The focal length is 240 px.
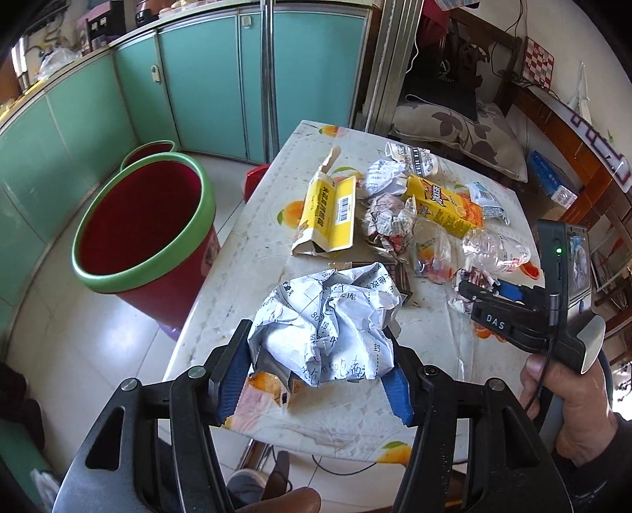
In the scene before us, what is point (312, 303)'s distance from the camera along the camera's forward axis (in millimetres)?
107

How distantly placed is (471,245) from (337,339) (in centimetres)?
26.9

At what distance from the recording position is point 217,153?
102.4cm

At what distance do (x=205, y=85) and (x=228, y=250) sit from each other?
0.869 m

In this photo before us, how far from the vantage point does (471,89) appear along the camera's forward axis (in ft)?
2.302

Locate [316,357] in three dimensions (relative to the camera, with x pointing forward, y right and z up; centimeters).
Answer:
(9.1, 0.2, -3.9)

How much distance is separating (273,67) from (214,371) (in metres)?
0.706

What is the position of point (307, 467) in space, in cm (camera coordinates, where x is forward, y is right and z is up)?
(46.8, -0.9, -54.9)

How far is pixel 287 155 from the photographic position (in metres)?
0.388

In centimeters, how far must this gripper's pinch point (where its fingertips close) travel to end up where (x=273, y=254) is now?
16.6

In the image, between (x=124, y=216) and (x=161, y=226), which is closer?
(x=124, y=216)

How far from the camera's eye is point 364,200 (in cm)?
32.1

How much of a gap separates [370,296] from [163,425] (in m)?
0.757

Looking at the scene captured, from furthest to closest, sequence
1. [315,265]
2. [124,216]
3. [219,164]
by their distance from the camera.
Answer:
1. [219,164]
2. [124,216]
3. [315,265]

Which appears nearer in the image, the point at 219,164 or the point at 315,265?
the point at 315,265

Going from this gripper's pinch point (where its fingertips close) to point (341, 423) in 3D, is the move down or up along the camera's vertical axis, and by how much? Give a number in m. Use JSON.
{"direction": "down", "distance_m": 0.120}

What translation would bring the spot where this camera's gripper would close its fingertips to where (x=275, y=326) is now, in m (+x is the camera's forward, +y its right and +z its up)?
(-0.027, -0.016, 0.005)

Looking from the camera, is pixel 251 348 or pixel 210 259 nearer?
pixel 251 348

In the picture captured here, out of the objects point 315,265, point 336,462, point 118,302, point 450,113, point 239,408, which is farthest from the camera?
point 118,302

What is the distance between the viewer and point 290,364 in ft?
0.314

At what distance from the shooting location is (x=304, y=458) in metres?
0.482

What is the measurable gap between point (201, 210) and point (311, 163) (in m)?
0.199

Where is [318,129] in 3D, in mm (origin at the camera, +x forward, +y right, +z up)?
(445, 14, 265)

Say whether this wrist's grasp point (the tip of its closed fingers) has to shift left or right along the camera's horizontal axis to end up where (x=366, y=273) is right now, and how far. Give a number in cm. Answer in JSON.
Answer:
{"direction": "right", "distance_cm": 3.0}

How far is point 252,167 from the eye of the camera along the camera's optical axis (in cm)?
102.8

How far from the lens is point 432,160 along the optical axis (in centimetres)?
35.9

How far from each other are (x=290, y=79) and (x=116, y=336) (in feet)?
3.411
